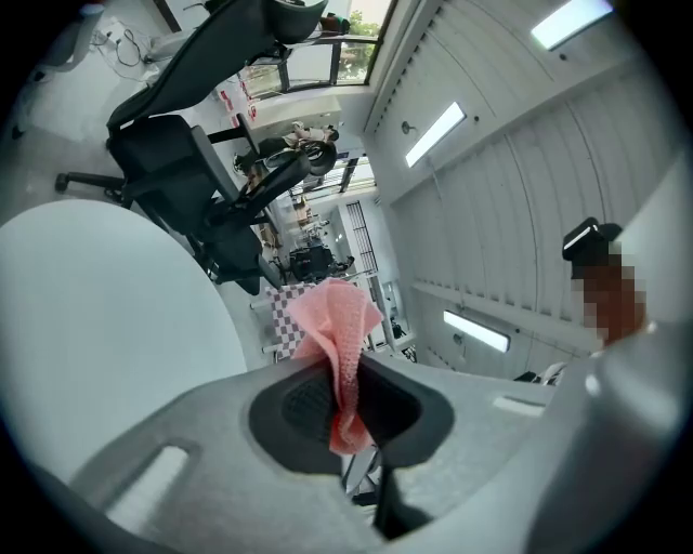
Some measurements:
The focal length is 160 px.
Distance of the spot at pixel [222, 271] relative to the point @ [337, 325] in feet? Reply in plain English. Answer: Estimated: 2.9 feet.
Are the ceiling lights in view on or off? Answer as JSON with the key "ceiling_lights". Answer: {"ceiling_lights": "on"}
At what distance from the camera does the spot at pixel [431, 245] appear in feet? Reply in plain English. Answer: 8.7 feet or so.
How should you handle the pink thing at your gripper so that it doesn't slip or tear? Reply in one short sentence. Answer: Keep a gentle but steady grip on the pink material and avoid jerking it.
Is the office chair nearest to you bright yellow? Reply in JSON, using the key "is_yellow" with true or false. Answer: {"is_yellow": false}
